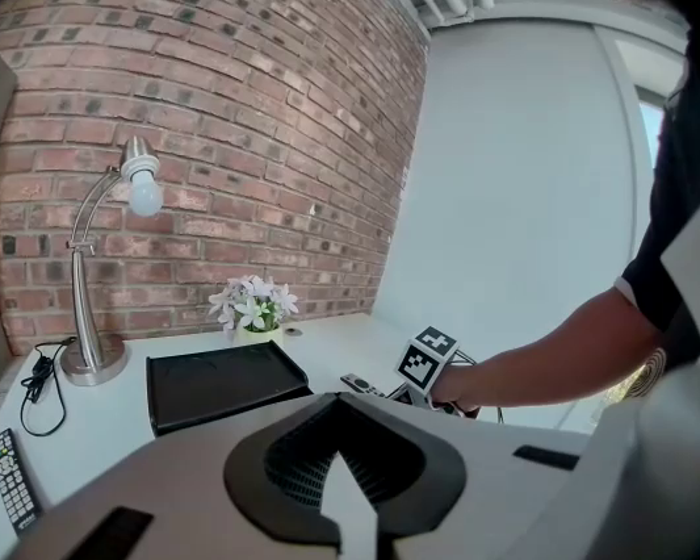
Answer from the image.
Q1. Need the camera-distance difference: the spot at pixel [485, 143] minus the spot at pixel [191, 395].
A) 28.9 cm
B) 55.3 cm
A1. B)

Q2. Need the camera-distance difference: the spot at pixel [441, 271] minus the spot at pixel [164, 235].
A) 54.7 cm
B) 117.0 cm
A2. A)

Q3. Need the camera-distance difference: the spot at pixel [352, 292] minus the spot at pixel [267, 288].
A) 52.8 cm
B) 77.2 cm
A3. A)

Q4. For this image, determine the depth of the spot at pixel [305, 327].
A) 26.7 cm
B) 42.7 cm
C) 108.9 cm
D) 68.2 cm
A4. D)

Q5. Distance of the spot at pixel [352, 292] relative to the spot at pixel [164, 235]?
A) 12.9 cm
B) 74.3 cm
C) 41.5 cm
D) 23.2 cm
A5. B)

